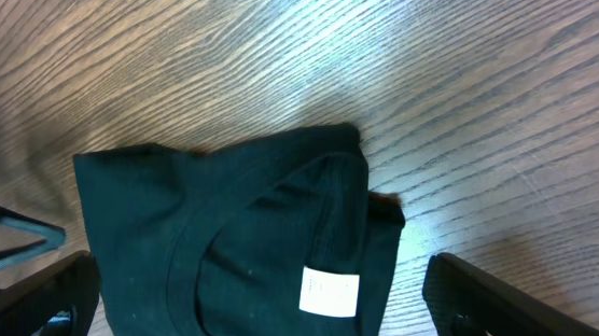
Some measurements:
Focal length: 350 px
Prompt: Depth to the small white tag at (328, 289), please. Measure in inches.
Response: 8 in

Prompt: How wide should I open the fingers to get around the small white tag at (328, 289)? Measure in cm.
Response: 3 cm

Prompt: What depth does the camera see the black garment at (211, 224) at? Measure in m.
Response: 0.25 m

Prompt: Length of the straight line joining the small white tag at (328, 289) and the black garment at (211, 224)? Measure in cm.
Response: 9 cm

